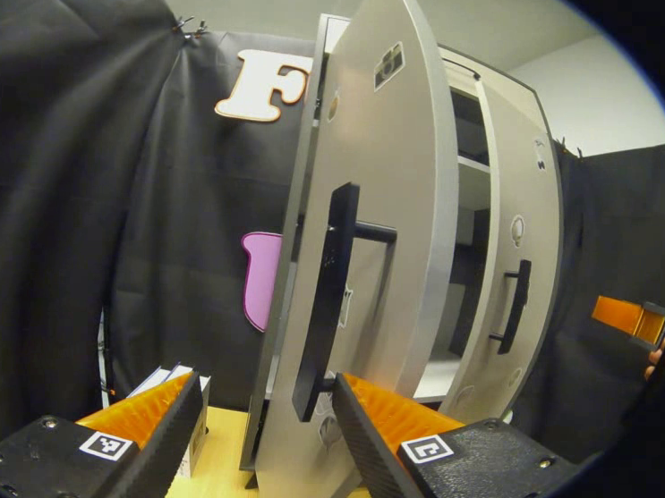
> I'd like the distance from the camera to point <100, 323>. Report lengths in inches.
18.7 inches
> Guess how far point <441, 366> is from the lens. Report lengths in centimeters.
56.7 centimeters
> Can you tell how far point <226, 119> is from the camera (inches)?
24.9 inches
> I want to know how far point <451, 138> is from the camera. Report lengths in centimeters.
11.9 centimeters
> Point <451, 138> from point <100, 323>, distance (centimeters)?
72.6 centimeters
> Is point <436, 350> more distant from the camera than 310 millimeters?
Yes
